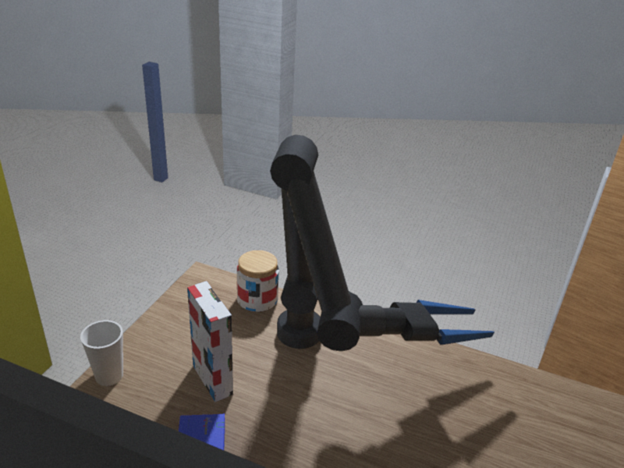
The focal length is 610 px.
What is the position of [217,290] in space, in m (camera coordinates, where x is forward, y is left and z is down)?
(1.283, 0.198, 0.118)

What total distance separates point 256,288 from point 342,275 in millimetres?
278

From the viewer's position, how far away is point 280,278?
9.015 ft

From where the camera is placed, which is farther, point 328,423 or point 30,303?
point 30,303

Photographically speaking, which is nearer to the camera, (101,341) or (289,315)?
(101,341)

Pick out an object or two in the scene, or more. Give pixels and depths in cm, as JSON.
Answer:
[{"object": "box", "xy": [210, 340], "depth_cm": 96.3}, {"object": "jar", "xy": [257, 281], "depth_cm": 118.6}, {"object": "cup", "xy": [107, 356], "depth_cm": 100.9}]

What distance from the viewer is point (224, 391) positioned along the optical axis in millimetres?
1038

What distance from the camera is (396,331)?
3.297 ft

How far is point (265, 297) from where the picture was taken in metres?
1.21

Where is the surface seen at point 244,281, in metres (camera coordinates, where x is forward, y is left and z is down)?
(1.194, 0.131, 0.093)

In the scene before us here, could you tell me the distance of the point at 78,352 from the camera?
7.563 ft

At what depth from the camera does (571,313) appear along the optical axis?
1.75 meters

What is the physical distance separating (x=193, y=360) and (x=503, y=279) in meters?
2.05

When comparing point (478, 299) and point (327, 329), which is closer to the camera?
point (327, 329)

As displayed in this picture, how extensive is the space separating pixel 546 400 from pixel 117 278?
80.45 inches

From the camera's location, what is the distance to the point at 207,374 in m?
1.04

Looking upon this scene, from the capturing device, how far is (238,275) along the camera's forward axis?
120.4cm

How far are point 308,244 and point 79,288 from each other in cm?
193.3
